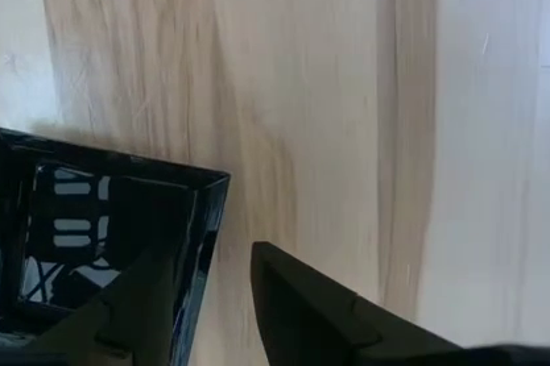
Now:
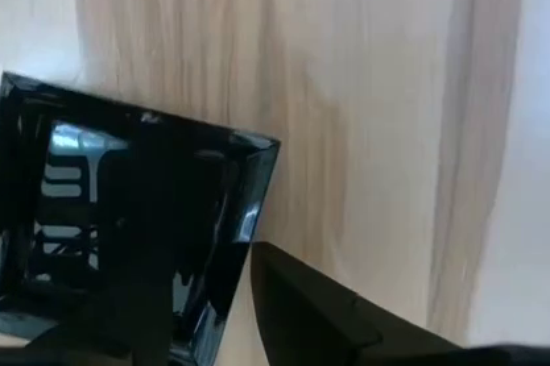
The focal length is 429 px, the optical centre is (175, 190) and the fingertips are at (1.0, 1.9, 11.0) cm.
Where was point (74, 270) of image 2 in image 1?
[64, 292]
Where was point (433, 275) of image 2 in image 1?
[381, 279]
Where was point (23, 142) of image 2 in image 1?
[10, 183]
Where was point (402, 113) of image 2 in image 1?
[342, 140]
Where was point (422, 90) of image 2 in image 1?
[358, 119]
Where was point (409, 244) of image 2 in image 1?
[358, 252]
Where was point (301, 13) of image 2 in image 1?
[247, 61]
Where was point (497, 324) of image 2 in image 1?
[440, 322]
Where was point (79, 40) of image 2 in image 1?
[56, 91]
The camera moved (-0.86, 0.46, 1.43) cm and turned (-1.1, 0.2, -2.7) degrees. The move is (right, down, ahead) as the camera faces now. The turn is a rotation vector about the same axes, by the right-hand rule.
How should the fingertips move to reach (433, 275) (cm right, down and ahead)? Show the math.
Match in image 1: (381, 279)
Lens distortion: small
With the camera's turn undone = (381, 279) rotated by (1.1, -0.2, 2.7) degrees = (374, 280)
Shift in x = 374 − 433 = -59 px
Pixels from centre = 374 − 175 = 199 px
Depth = (focal length × move right − pixels from centre × move ahead) ÷ shift = (429 × (-0.86) − 199 × 1.43) ÷ (-59) = (-368.94 − 284.57) ÷ (-59) = -653.51 ÷ (-59) = 11.1 cm
Right of the camera = (x − centre x) × depth ÷ focal length = (433 − 175) × 11.1 ÷ 429 = 6.7 cm
Down from the camera = (y − centre y) × depth ÷ focal length = (275 − 190) × 11.1 ÷ 429 = 2.2 cm
Offset = (right, down, depth) − fingertips = (6.7, 2.2, 11.1) − (1.0, 1.9, 11.0) = (5.7, 0.3, 0.1) cm
Between the fingers? no
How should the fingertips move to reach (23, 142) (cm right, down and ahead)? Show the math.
Match in image 1: (10, 183)
Lens distortion: small
With the camera's turn undone = (10, 183) rotated by (1.1, -0.2, 2.7) degrees = (9, 167)
Shift in y = 167 − 142 = 25 px
Pixels from centre = 167 − 190 = -23 px
Depth = (focal length × move down − pixels from centre × move ahead) ÷ shift = (429 × 0.46 − (-23) × 1.43) ÷ 25 = (197.34 − (-32.89)) ÷ 25 = 230.23 ÷ 25 = 9.2 cm
Right of the camera = (x − centre x) × depth ÷ focal length = (23 − 175) × 9.2 ÷ 429 = -3.3 cm
Down from the camera = (y − centre y) × depth ÷ focal length = (142 − 190) × 9.2 ÷ 429 = -1.0 cm
Offset = (right, down, depth) − fingertips = (-3.3, -1.0, 9.2) − (1.0, 1.9, 11.0) = (-4.3, -2.9, -1.8) cm
Between the fingers? no
